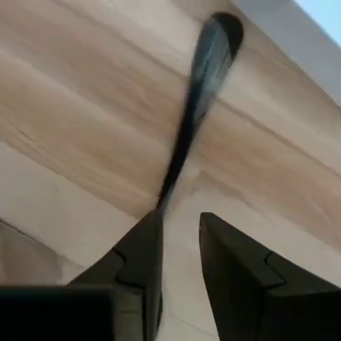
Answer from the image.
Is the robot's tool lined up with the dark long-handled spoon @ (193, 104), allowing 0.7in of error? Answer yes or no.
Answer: no
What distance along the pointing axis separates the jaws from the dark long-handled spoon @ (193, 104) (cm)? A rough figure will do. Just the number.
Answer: 6
